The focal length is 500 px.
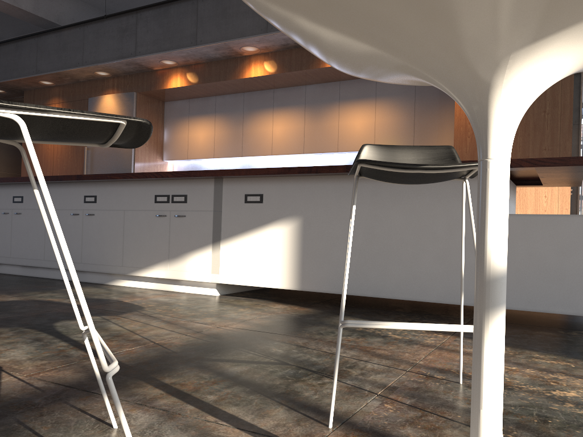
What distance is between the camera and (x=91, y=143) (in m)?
1.20

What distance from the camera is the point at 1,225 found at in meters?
5.10

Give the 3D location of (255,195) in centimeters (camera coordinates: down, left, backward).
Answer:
(-25, 42, -371)

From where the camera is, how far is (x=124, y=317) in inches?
113

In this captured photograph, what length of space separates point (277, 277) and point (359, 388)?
1992mm

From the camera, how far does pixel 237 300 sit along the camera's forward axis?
3.73m

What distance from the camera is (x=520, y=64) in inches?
30.0

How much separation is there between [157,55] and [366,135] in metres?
2.85

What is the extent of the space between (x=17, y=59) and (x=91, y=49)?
63.7 inches

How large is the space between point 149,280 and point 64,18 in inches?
211

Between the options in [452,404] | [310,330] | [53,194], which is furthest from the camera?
[53,194]

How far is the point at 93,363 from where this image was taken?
124 cm

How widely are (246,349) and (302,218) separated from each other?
1.49m

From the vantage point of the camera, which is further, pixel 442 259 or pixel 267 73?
pixel 267 73

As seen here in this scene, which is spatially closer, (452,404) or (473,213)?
(452,404)

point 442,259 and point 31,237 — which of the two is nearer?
point 442,259

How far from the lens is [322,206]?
3467mm

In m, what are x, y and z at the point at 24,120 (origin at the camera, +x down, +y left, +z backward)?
(-0.19, 0.51, -0.89)

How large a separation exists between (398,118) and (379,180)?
181 inches

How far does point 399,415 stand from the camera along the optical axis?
144 cm

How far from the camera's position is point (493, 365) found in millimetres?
830

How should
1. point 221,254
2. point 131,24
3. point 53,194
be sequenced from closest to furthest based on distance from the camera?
point 221,254, point 53,194, point 131,24

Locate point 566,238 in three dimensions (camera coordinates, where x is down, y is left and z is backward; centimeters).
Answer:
(5, -140, -278)
